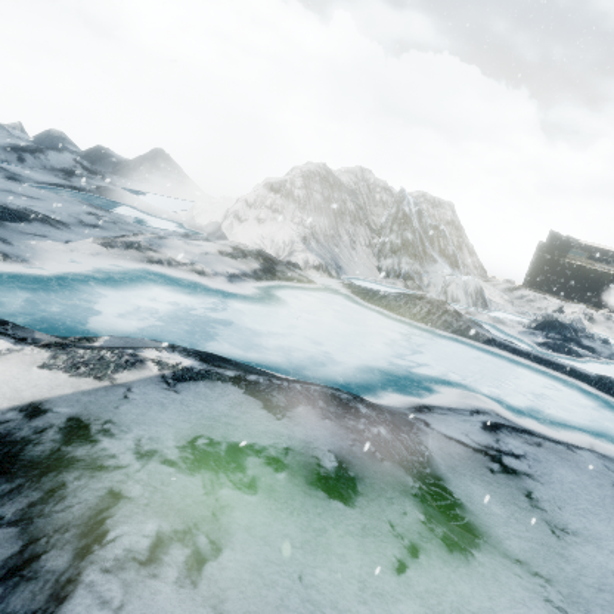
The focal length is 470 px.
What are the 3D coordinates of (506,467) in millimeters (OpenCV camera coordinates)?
(2990, 2394, 6593)

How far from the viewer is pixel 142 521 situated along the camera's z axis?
3.52m

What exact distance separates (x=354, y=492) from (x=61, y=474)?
261 cm

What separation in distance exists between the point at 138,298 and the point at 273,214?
13243 millimetres

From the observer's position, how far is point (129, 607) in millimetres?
2881

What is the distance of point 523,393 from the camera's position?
12249mm

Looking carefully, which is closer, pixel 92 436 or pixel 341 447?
pixel 92 436

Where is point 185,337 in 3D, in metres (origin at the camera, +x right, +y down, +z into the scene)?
(-2.58, 0.70, 10.42)

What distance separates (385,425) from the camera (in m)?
5.95

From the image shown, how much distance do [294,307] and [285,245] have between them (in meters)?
8.10

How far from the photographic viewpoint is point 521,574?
4237 millimetres

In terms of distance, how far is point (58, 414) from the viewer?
183 inches

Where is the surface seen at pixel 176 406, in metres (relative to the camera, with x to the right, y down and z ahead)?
(-1.38, 1.09, 5.11)

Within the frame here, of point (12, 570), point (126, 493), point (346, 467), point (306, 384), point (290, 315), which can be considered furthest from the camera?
point (290, 315)

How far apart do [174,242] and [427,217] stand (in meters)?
20.1

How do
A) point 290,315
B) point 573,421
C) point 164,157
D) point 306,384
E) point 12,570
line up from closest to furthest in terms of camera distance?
point 12,570, point 306,384, point 573,421, point 290,315, point 164,157

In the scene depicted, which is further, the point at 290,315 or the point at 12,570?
the point at 290,315

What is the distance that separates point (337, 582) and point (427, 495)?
1896 mm

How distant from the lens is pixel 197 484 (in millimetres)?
4050

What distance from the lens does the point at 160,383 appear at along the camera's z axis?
18.0 feet

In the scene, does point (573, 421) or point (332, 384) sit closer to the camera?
point (332, 384)

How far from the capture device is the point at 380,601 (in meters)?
3.42

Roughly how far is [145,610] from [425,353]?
12.0m
